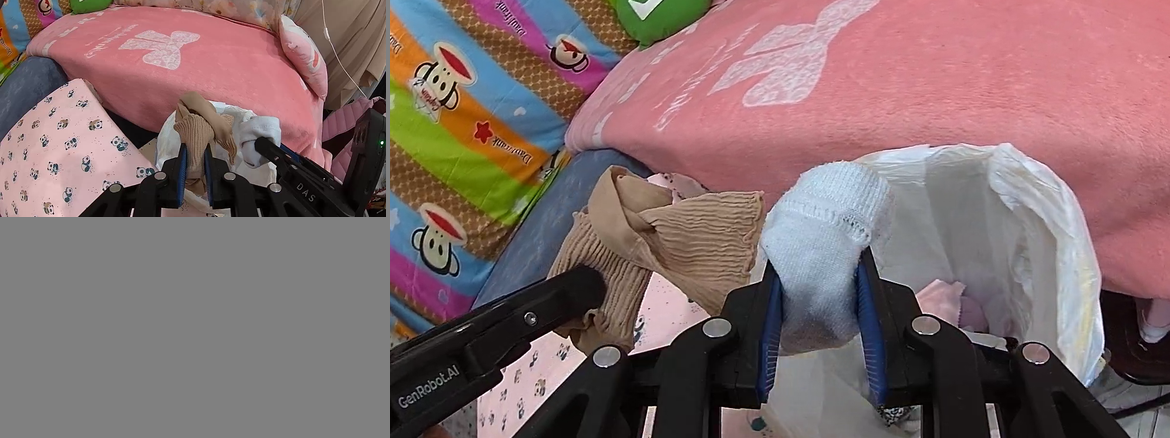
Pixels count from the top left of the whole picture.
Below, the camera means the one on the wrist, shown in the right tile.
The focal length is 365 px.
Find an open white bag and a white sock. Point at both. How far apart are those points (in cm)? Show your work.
Open white bag: pixel (1023, 223), depth ≈ 23.1 cm
White sock: pixel (823, 240), depth ≈ 10.5 cm
Gap in the image plane ≈ 14.6 cm
Depth gap = 23.1 - 10.5 = 12.6 cm
Total distance = √(gap in the image plane² + depth gap²) = √(14.6² + 12.6²) = 19.3 cm
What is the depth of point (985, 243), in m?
0.30
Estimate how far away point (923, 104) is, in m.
0.29
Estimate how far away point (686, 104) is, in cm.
53.9
